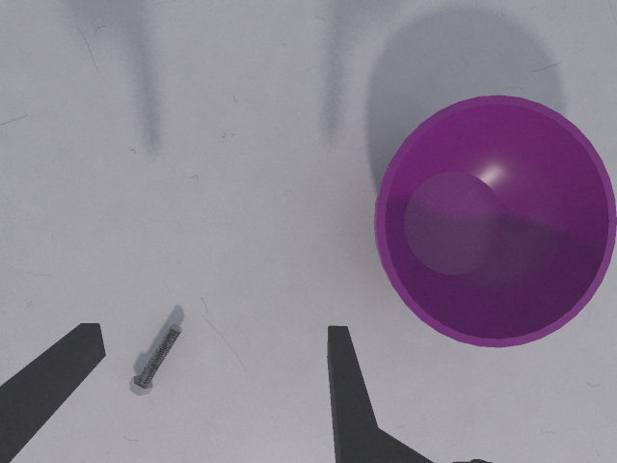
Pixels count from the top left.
camera to the bowl near column 496, row 221 distance pls
[centimetres] Leave out the unit. -> 15
Compare the bolt near column 154, row 363 with pixel column 570, row 380: which one is closer to the camera? -> bolt near column 154, row 363
How long would a straight line from the bolt near column 154, row 363 to the bowl near column 496, row 221 be? [centimetres] Leave out the unit. -> 15
Quick one: depth of pixel column 236, row 146? [centimetres] Leave out the unit. -> 14
Estimate how far from the lens pixel column 141, row 266 is. [centimetres] Leave out the unit. -> 14
